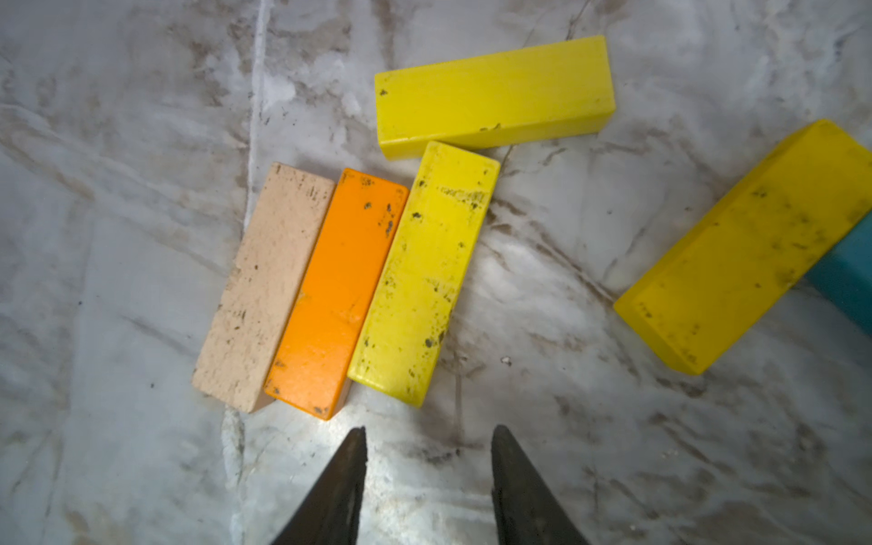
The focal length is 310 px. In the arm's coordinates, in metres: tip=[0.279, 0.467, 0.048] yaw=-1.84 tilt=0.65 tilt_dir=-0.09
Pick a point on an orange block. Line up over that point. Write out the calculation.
Orange block: pixel (337, 292)
Spot straight below the gripper: (440, 420)
Error right in the image ~ -0.038 m
Error up in the image ~ 0.045 m
Image right, in the arm's axes = (cos(yaw), sin(yaw)) = (cos(-1.84), sin(-1.84)) = (-0.266, -0.964)
Image up, in the arm's axes = (-sin(yaw), cos(yaw)) = (0.964, -0.266)
Move = error right * image right + error up * image up = -0.038 * (-0.266, -0.964) + 0.045 * (0.964, -0.266) = (0.053, 0.025) m
New position = tip + move = (0.279, 0.467) + (0.053, 0.025) = (0.332, 0.492) m
Length of the move = sqrt(0.053**2 + 0.025**2) = 0.059 m
Already lined up (within 0.02 m)? 0.059 >= 0.02, so no
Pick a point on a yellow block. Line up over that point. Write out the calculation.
Yellow block: pixel (424, 273)
Spot straight below the gripper: (440, 420)
Error right in the image ~ -0.004 m
Error up in the image ~ 0.052 m
Image right, in the arm's axes = (cos(yaw), sin(yaw)) = (cos(-1.84), sin(-1.84)) = (-0.266, -0.964)
Image up, in the arm's axes = (-sin(yaw), cos(yaw)) = (0.964, -0.266)
Move = error right * image right + error up * image up = -0.004 * (-0.266, -0.964) + 0.052 * (0.964, -0.266) = (0.051, -0.010) m
New position = tip + move = (0.279, 0.467) + (0.051, -0.010) = (0.330, 0.457) m
Length of the move = sqrt(0.051**2 + (-0.010)**2) = 0.052 m
Already lined up (within 0.02 m)? 0.052 >= 0.02, so no
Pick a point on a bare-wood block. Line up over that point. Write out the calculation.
Bare-wood block: pixel (265, 288)
Spot straight below the gripper: (440, 420)
Error right in the image ~ -0.069 m
Error up in the image ~ 0.047 m
Image right, in the arm's axes = (cos(yaw), sin(yaw)) = (cos(-1.84), sin(-1.84)) = (-0.266, -0.964)
Image up, in the arm's axes = (-sin(yaw), cos(yaw)) = (0.964, -0.266)
Move = error right * image right + error up * image up = -0.069 * (-0.266, -0.964) + 0.047 * (0.964, -0.266) = (0.064, 0.054) m
New position = tip + move = (0.279, 0.467) + (0.064, 0.054) = (0.343, 0.521) m
Length of the move = sqrt(0.064**2 + 0.054**2) = 0.084 m
Already lined up (within 0.02 m)? 0.084 >= 0.02, so no
